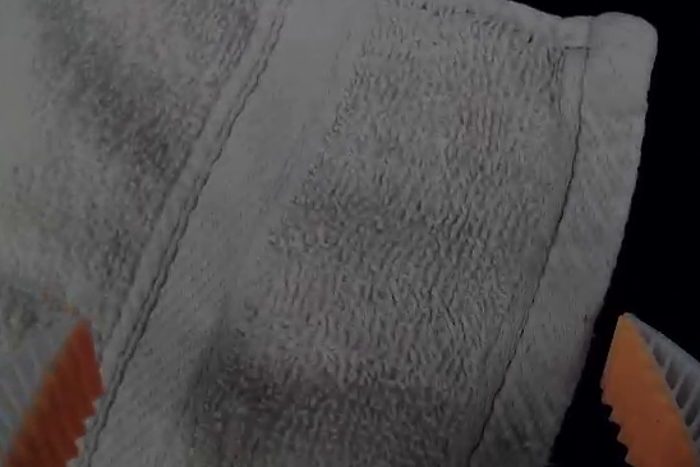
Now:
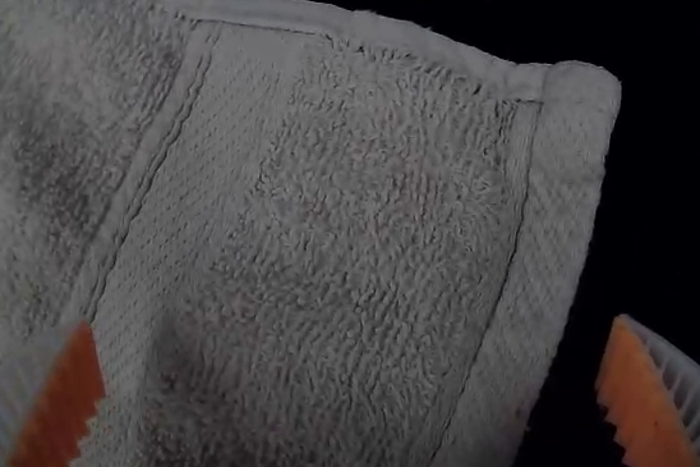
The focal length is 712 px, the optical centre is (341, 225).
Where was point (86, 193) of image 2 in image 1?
[166, 142]
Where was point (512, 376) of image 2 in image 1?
[578, 286]
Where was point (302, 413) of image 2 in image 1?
[384, 329]
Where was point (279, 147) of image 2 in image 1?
[353, 93]
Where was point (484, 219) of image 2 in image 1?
[545, 147]
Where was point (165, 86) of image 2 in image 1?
[241, 44]
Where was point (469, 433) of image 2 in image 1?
[541, 340]
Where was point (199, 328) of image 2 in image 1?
[284, 255]
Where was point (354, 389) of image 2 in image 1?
[434, 302]
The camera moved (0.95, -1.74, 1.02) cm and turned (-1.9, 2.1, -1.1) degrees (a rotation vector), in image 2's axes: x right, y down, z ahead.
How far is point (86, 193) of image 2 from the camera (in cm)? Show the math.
Same point in image 1: (166, 142)
Lens distortion: too large to triangulate
Depth ~ 13.7 cm
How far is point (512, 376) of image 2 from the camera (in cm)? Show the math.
Same point in image 1: (578, 286)
Lens distortion: too large to triangulate
Depth ~ 11.1 cm
